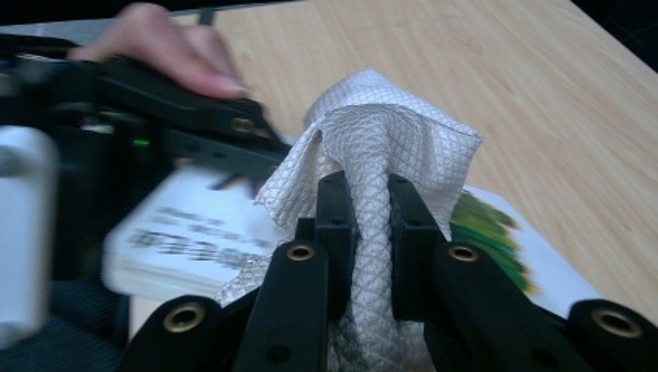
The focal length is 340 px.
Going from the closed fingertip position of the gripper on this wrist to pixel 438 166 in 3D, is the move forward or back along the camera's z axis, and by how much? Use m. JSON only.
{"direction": "forward", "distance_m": 0.025}

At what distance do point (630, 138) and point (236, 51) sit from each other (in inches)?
17.35

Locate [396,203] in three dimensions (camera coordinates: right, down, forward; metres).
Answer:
(0.018, 0.005, 0.087)

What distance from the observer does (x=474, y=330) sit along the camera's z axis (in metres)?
0.053

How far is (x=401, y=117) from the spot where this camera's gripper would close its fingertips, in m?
0.041

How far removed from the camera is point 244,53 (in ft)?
1.304

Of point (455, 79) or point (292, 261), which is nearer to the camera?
point (292, 261)

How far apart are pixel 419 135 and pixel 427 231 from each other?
0.065m

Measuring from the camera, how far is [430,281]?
0.074 metres

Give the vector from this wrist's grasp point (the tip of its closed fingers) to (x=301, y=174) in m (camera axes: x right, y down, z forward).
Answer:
(-0.019, -0.011, 0.012)

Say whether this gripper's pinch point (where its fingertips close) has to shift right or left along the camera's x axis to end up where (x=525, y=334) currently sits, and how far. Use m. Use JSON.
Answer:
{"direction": "right", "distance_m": 0.021}

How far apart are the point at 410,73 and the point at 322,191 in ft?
1.111

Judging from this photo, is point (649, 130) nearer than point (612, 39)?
Yes

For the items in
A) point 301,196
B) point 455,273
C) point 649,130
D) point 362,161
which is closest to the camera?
point 455,273

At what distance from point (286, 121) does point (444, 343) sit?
0.298 m

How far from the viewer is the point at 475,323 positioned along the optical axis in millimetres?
53

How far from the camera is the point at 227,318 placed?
0.202 ft

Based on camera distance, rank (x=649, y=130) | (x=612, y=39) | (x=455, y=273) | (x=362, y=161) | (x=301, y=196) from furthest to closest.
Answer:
(x=612, y=39)
(x=649, y=130)
(x=301, y=196)
(x=362, y=161)
(x=455, y=273)

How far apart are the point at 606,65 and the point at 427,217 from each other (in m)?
0.489

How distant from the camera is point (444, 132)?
0.134 m

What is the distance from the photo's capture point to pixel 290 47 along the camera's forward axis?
0.408m

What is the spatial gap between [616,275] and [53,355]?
0.425 m

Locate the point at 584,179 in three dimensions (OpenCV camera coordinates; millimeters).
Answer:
(244, -6, 319)

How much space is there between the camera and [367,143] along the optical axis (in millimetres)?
110

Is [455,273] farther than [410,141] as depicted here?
No

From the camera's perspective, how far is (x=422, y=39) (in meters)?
0.428

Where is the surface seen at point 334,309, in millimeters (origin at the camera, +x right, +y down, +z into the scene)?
(1, 29, 80)
